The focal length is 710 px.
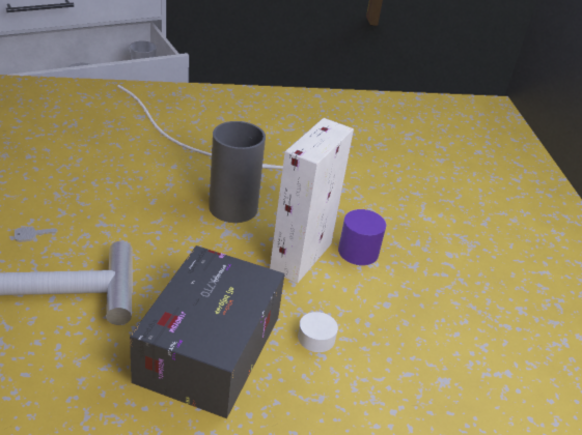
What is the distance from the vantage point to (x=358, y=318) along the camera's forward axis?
2.644ft

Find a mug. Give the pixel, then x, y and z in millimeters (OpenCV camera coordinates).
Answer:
(236, 171), at (-67, -56, 869)

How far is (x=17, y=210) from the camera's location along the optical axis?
0.887 metres

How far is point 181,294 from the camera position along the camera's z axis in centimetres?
70.4

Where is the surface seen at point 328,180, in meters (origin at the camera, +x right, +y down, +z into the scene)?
(0.041, -0.041, 0.793)

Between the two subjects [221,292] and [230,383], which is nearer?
[230,383]

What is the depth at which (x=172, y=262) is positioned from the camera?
2.768ft

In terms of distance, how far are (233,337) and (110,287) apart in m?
0.178

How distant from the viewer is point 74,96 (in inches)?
44.45

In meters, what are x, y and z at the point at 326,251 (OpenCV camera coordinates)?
(0.044, 0.042, 0.894)

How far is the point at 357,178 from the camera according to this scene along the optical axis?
3.387 ft

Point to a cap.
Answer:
(317,331)

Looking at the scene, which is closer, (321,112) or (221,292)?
(221,292)

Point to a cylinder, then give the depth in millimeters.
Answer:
[361, 236], 852 millimeters

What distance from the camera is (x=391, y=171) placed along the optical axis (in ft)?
3.471

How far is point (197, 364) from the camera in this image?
0.643m

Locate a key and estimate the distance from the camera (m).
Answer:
(30, 233), 0.850 m

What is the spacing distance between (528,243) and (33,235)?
63.4 centimetres

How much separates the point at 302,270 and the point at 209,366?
9.01 inches

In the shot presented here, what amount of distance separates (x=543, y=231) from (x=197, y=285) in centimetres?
51.2
